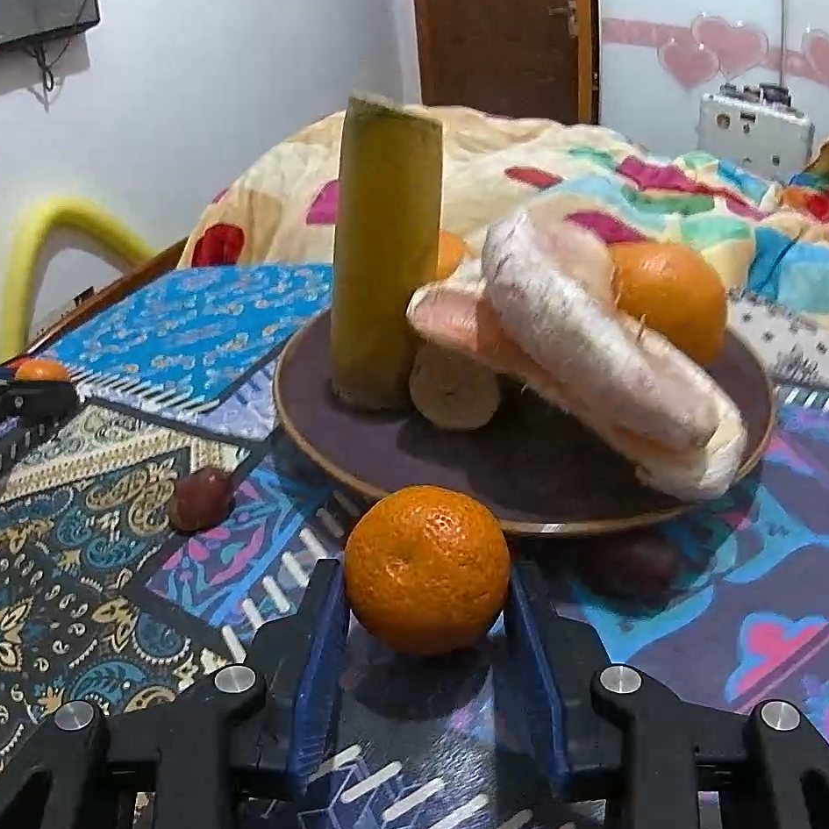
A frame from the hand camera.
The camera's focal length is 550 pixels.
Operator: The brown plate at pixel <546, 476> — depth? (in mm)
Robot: 169 millimetres
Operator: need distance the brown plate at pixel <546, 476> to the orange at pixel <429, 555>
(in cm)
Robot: 7.6 centimetres
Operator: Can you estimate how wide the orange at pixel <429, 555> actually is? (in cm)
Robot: 3.4 centimetres
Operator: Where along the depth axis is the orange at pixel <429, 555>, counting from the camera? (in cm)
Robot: 10.5 centimetres
